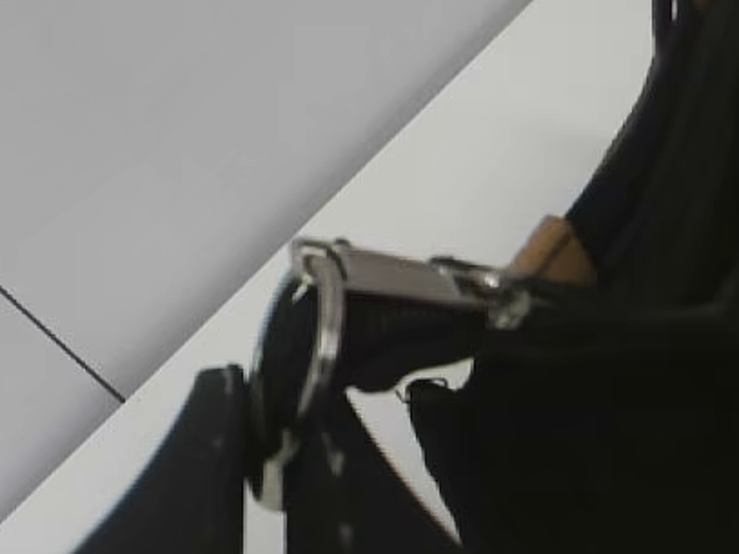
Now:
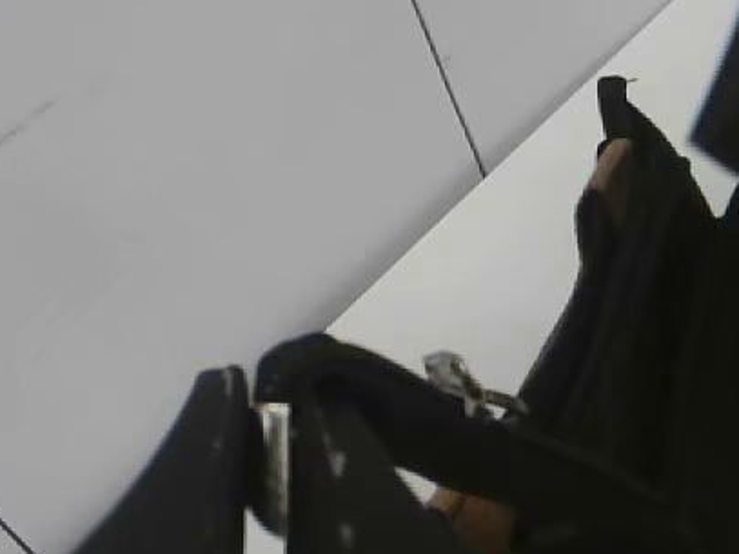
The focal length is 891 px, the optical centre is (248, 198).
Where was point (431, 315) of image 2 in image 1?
[484, 135]
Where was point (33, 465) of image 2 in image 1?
[91, 292]
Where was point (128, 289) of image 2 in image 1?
[173, 118]
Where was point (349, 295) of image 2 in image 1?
[398, 120]
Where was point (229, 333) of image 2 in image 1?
[277, 161]
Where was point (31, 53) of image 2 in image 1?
out of view
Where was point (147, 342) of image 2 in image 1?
[196, 171]
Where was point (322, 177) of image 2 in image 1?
out of view
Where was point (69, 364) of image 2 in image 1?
[119, 193]
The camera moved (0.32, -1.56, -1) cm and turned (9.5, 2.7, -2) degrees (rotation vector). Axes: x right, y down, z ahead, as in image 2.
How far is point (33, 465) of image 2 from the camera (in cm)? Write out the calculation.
Same point in image 1: (91, 292)
Lens distortion: small
Corrected for the turn = (91, 292) rotated by (-9.5, -2.7, 2) degrees = (36, 441)
Disparity in y = 441 − 465 = -24 px
Pixels from centre = 441 − 198 = 243 px
Depth = (focal length × move down − pixels from centre × move ahead) ÷ disparity = (891 × (-1.56) − 243 × (-1)) ÷ (-24) = (-1389.96 − (-243)) ÷ (-24) = -1146.96 ÷ (-24) = 47.8 cm
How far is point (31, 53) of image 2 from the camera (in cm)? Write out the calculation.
Same point in image 1: out of view, so can't triangulate
Depth by eye ≈ 43.1 cm
